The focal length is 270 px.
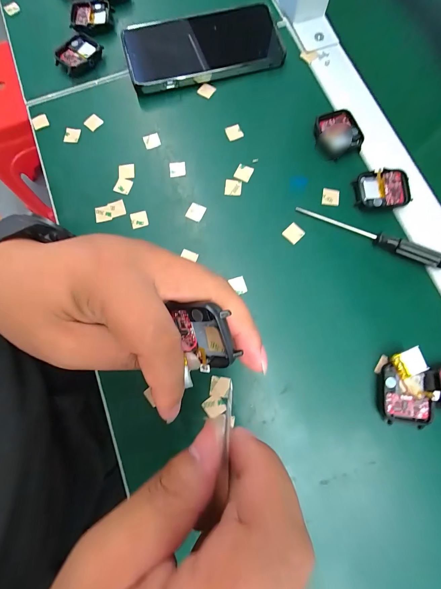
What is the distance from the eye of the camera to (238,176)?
0.262m

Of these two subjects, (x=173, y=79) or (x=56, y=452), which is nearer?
(x=56, y=452)

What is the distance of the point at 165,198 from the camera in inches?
10.25

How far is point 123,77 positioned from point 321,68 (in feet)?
0.698

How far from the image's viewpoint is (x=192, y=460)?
0.360ft

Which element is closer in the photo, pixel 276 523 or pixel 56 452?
pixel 276 523

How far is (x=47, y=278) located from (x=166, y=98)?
264 millimetres

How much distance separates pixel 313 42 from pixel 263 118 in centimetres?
10.4

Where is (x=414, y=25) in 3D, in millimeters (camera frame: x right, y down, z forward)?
(720, -999, 1005)

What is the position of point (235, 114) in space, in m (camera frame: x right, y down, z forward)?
(0.015, -0.187, 0.281)

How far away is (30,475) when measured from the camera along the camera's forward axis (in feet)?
0.711

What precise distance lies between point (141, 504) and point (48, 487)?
0.183 metres

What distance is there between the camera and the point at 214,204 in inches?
10.16

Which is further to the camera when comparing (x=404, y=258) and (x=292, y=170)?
(x=292, y=170)

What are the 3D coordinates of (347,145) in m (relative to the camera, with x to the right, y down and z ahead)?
(0.122, -0.142, 0.259)

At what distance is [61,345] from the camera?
0.127m

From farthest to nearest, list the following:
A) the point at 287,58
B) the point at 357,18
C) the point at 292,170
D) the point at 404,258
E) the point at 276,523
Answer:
the point at 357,18, the point at 287,58, the point at 292,170, the point at 404,258, the point at 276,523

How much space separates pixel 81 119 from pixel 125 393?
27.7cm

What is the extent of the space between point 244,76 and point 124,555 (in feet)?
1.247

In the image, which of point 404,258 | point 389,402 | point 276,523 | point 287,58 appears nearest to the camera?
point 276,523

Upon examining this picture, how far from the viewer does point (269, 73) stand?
0.289 metres

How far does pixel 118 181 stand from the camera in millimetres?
264

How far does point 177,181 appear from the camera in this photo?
26.5 cm
